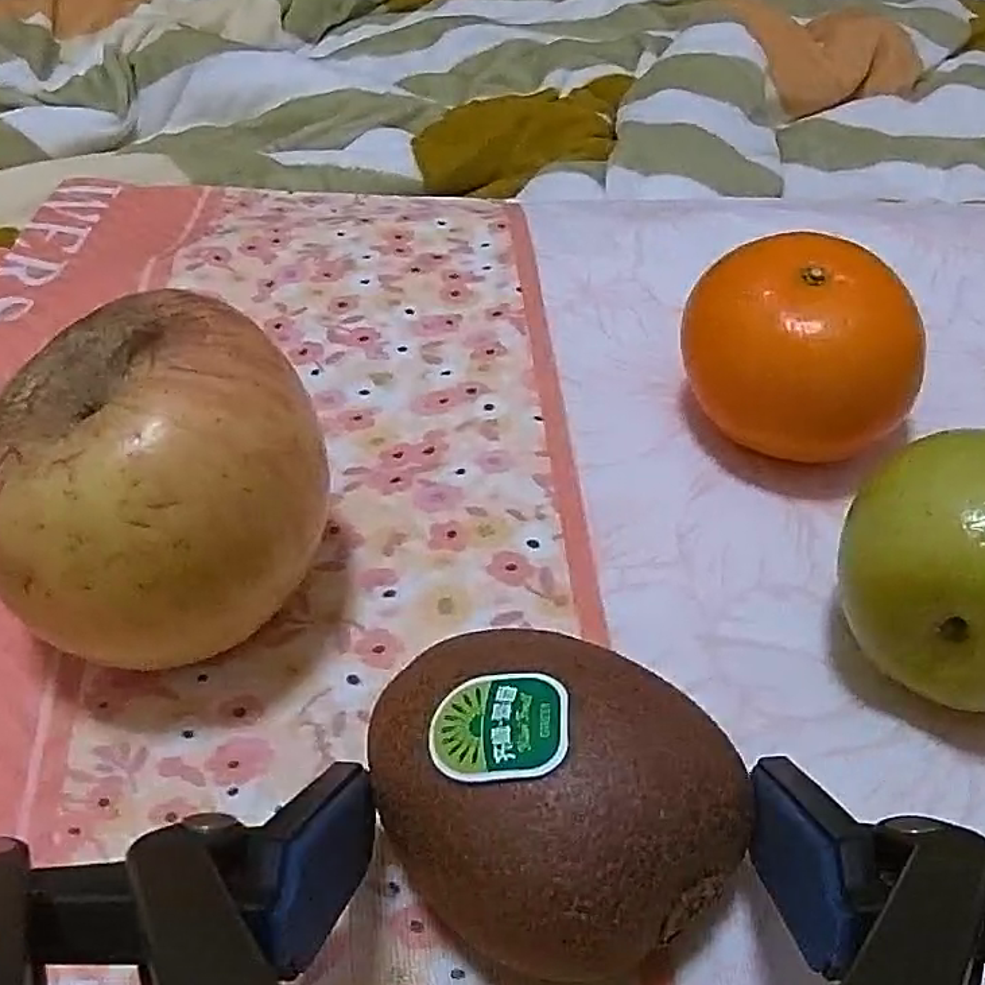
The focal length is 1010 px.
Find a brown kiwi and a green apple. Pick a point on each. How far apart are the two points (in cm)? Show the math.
Brown kiwi: at (563, 823), depth ≈ 13.1 cm
Green apple: at (974, 567), depth ≈ 16.5 cm
Gap in the image plane ≈ 7.9 cm
Depth gap = 16.5 − 13.1 = 3.4 cm
Total distance = √(gap in the image plane² + depth gap²) = √(7.9² + 3.4²) = 8.6 cm
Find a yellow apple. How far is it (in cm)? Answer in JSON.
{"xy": [146, 480], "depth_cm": 15.7}
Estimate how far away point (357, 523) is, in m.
0.221
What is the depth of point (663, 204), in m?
0.324
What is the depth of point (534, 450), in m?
0.237
